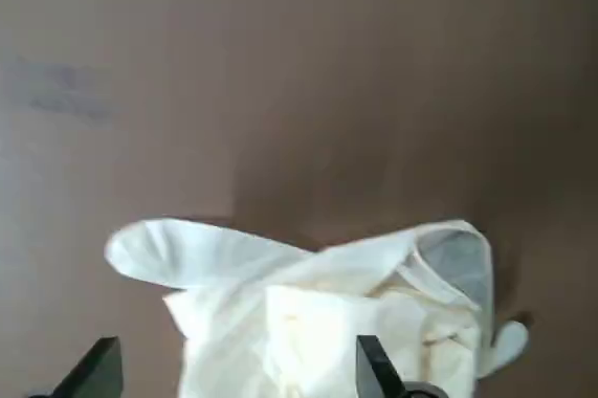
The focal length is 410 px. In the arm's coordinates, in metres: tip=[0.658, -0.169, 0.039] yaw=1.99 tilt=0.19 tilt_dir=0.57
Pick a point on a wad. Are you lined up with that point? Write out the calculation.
Wad: pixel (326, 312)
Spot straight below the gripper: (243, 301)
Offset right in the picture ~ 0.035 m
Offset up in the picture ~ 0.002 m
Picture right, in the arm's axes = (cos(yaw), sin(yaw)) = (cos(1.99), sin(1.99)) = (-0.407, 0.913)
Picture up, in the arm's axes = (-sin(yaw), cos(yaw)) = (-0.913, -0.407)
Move = offset right * picture right + offset up * picture up = 0.035 * (-0.407, 0.913) + 0.002 * (-0.913, -0.407) = (-0.016, 0.031) m
Goal = tip + move = (0.658, -0.169) + (-0.016, 0.031) = (0.642, -0.138) m
Distance to move = sqrt((-0.016)**2 + 0.031**2) = 0.035 m
Lined up (within 0.02 m)? 0.035 >= 0.02, so no
